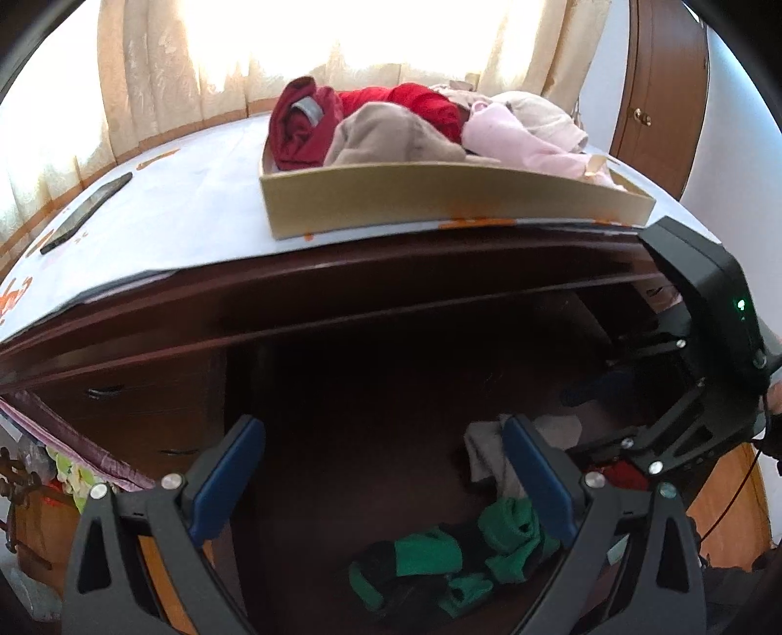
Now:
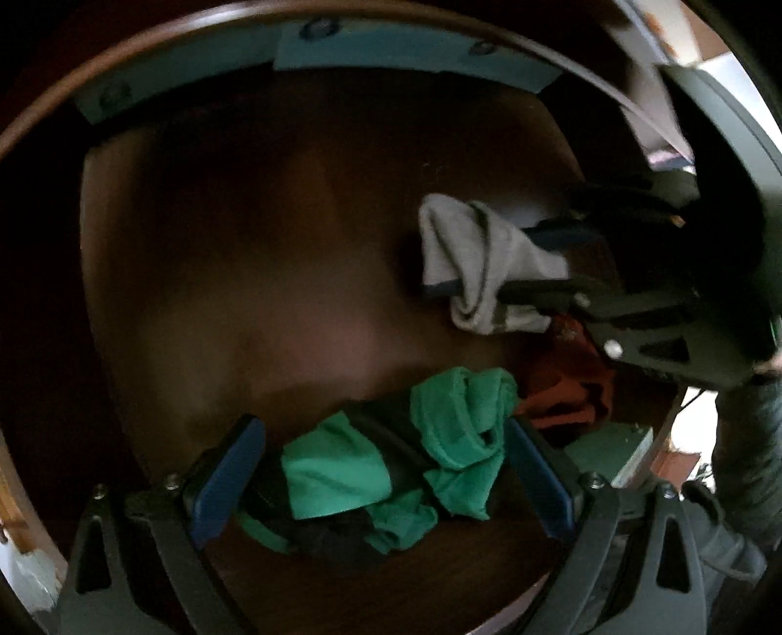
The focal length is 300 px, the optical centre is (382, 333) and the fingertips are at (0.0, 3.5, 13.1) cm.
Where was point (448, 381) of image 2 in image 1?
[502, 500]
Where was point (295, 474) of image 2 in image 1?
[401, 548]
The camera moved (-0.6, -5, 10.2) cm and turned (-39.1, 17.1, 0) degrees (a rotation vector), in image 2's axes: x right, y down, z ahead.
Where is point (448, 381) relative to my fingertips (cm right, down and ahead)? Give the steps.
In image 1: (502, 500)
Lens distortion: too large to triangulate
Estimated depth ≈ 13.2 cm
Right of the camera = (x - centre x) × depth / focal length = (448 - 382) × 13.2 / 300 = 2.9 cm
Down from the camera = (y - centre y) × depth / focal length = (381 - 333) × 13.2 / 300 = 2.1 cm
Offset = (right, down, depth) - fingertips = (2.9, 2.1, 13.2) - (0.0, 3.5, 13.1) = (2.9, -1.4, 0.1) cm
Between the fingers? maybe
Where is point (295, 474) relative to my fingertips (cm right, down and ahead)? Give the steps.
In image 1: (401, 548)
Lens distortion: too large to triangulate
Estimated depth ≈ 11.3 cm
Right of the camera ≈ -3.7 cm
Down from the camera ≈ 5.9 cm
Offset = (right, down, depth) - fingertips = (-3.7, 5.9, 11.3) - (0.0, 3.5, 13.1) = (-3.7, 2.4, -1.8) cm
Between the fingers? no
